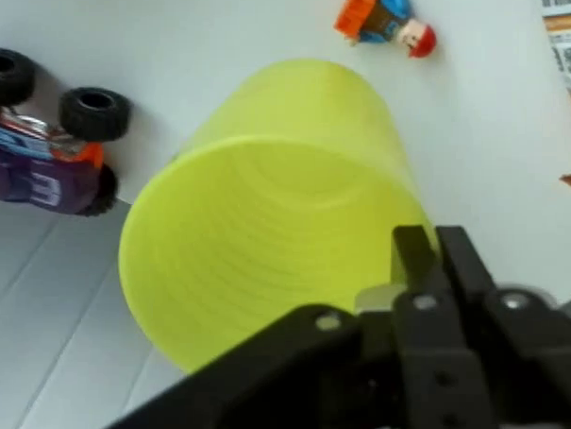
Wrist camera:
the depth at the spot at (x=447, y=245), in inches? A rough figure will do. around 6 inches
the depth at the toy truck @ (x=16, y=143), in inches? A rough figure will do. around 10 inches
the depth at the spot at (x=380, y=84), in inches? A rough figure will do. around 10 inches
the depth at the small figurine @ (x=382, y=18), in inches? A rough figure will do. around 9 inches
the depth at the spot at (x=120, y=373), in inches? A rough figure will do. around 28 inches
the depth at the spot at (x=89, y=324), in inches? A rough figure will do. around 29 inches
